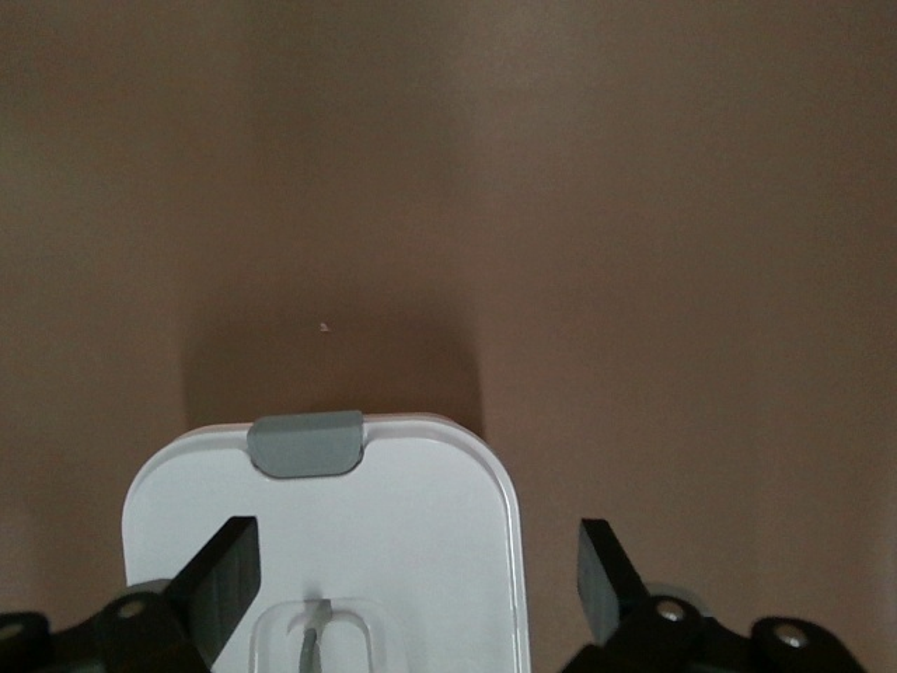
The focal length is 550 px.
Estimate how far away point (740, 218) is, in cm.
44.0
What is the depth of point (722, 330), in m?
0.45
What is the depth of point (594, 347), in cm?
45.2
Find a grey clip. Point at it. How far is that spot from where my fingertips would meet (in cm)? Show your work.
Where the fingertips would meet: at (418, 548), depth ≈ 16.4 cm
Grey clip: at (306, 443), depth ≈ 30.2 cm
Forward = object depth - fingertip depth = 30.2 - 16.4 = 13.8 cm
Right of the fingertips ≈ -7.1 cm
Down from the fingertips ≈ -0.6 cm
Straight-line distance = √(forward² + right² + down²) = √(13.8² + (-7.1)² + (-0.6)²) = 15.5 cm
